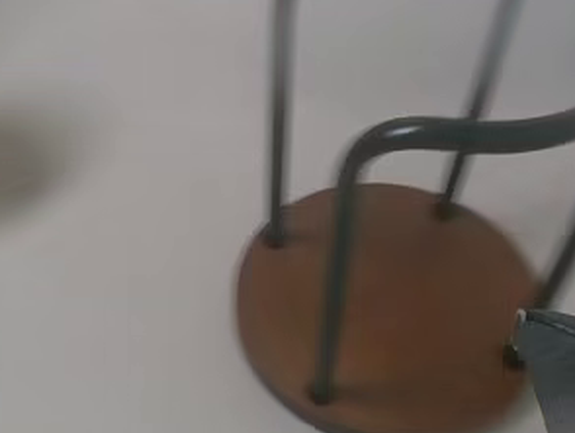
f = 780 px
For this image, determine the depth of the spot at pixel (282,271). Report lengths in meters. Around 0.27 m
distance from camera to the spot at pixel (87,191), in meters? Around 0.30 m
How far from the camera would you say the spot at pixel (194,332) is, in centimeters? Around 27 cm
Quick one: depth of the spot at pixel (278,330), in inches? Around 10 in
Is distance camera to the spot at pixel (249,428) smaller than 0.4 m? Yes
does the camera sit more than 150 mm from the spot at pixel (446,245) Yes
